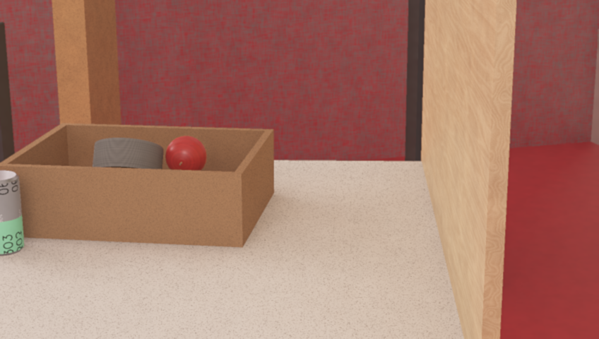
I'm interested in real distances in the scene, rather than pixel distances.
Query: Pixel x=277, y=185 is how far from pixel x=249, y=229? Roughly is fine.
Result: 1 ft
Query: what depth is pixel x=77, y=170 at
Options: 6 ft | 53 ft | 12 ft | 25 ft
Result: 6 ft
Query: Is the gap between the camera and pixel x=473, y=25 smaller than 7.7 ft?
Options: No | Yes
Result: Yes
